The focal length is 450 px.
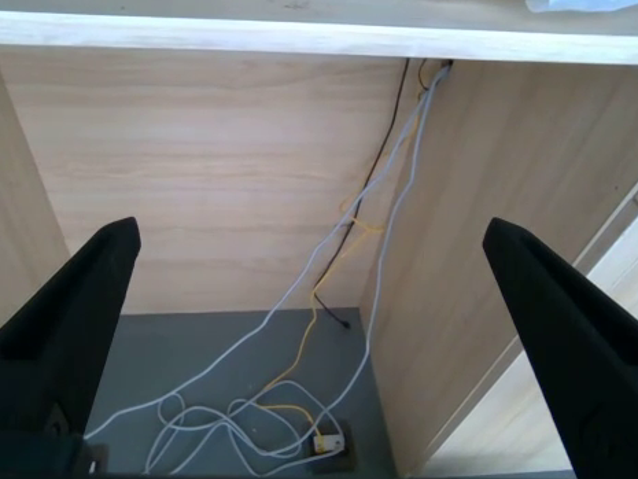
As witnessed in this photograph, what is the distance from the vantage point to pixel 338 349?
1235mm

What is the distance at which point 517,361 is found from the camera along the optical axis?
2.113ft

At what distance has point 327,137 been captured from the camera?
0.931 m

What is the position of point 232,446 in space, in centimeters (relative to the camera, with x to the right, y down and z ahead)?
(-20.1, 48.4, 104.8)

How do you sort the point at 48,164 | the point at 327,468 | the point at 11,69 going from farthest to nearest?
1. the point at 327,468
2. the point at 48,164
3. the point at 11,69

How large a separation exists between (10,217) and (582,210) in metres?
0.859

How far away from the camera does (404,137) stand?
933 millimetres

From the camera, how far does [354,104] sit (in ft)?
2.911

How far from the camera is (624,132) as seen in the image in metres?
0.476

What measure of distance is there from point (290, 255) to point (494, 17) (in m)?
0.889

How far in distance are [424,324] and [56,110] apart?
2.603 ft

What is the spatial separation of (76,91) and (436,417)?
0.876 metres

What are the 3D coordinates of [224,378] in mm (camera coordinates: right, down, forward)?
(-240, 355, 1149)

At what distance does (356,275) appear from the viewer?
123.1cm

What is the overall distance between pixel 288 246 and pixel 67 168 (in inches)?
20.30

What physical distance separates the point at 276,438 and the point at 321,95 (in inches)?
30.37

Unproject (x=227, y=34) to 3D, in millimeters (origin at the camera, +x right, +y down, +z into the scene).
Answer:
(-52, -116, 261)

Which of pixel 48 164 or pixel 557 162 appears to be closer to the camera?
pixel 557 162

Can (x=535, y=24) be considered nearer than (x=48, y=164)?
Yes

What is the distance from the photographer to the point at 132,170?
91.6cm

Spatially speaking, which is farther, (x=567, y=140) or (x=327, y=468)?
(x=327, y=468)

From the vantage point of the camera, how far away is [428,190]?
0.884 meters

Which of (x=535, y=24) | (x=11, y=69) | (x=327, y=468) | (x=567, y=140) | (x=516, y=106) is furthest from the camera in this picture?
(x=327, y=468)
